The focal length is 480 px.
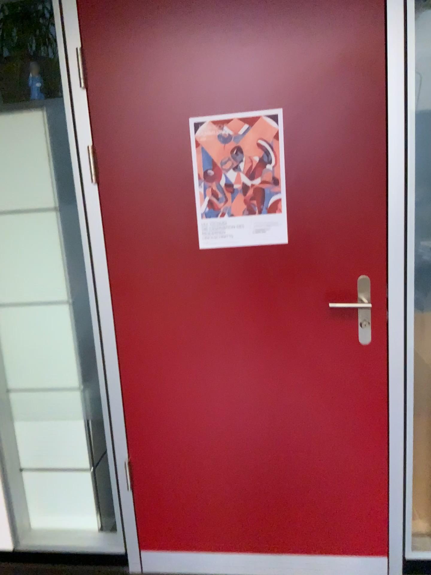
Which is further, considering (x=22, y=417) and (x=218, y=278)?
(x=22, y=417)

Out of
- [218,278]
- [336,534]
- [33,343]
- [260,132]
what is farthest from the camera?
[33,343]

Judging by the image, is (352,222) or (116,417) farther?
(116,417)

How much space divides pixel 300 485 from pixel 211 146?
48.4 inches

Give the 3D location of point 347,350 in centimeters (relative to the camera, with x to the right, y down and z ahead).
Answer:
(45, 23, 162)

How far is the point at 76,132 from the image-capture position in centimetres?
159

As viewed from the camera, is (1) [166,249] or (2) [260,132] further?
(1) [166,249]

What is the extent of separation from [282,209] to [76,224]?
2.42 feet

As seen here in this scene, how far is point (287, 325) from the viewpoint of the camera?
1.63 m

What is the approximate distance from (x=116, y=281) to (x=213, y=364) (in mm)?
446

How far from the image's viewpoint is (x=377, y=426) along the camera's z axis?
1656 millimetres

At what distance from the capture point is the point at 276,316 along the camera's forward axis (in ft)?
5.35

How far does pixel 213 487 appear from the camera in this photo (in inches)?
70.2

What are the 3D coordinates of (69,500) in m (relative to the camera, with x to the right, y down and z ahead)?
(-0.61, 0.92, 2.02)

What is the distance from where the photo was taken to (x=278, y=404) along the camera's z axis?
169 cm

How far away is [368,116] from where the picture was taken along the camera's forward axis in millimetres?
1477

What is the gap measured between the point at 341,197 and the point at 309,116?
0.27 m

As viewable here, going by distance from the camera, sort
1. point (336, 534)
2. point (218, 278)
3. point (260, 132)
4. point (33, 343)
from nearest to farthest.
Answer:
point (260, 132)
point (218, 278)
point (336, 534)
point (33, 343)

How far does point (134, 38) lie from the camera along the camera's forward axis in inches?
59.6

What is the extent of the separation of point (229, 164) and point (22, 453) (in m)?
1.44

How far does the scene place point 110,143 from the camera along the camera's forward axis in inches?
62.8

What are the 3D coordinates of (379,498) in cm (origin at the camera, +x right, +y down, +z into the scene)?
(58, 77, 170)

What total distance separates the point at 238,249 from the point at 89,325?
654mm
